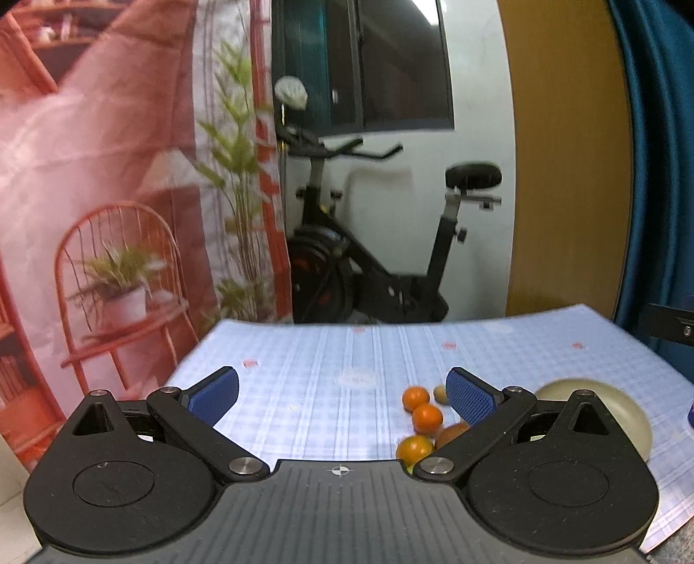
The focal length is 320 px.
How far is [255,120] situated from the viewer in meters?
1.053

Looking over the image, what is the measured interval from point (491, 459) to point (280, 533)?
4.6 cm

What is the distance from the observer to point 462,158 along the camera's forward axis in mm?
1218

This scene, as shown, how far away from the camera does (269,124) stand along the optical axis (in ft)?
3.653

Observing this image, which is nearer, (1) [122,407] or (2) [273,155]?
(1) [122,407]

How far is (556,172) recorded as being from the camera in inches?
23.03

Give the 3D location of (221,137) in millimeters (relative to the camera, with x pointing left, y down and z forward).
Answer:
(399, -513, 942)

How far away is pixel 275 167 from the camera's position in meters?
1.183

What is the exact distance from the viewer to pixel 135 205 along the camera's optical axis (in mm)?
729

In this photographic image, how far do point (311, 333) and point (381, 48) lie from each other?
4.911 feet

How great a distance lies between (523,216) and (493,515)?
30.52 inches

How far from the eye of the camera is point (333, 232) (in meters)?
1.321

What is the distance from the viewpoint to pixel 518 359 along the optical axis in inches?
19.04

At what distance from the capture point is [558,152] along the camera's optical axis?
0.567m

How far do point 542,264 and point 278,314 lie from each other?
3.312ft

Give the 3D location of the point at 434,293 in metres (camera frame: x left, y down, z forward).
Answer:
(-0.352, 0.009, 1.190)

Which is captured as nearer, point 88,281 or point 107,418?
point 107,418

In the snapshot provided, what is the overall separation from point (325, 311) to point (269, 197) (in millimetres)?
557

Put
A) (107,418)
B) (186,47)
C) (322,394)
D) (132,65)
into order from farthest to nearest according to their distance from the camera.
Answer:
(186,47) → (132,65) → (322,394) → (107,418)

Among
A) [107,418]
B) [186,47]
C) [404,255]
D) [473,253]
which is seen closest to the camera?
[107,418]

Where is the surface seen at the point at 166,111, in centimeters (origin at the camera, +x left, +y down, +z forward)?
(51.0, -52.6, 74.0)

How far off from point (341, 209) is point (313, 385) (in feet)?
4.030

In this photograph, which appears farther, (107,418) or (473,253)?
(473,253)
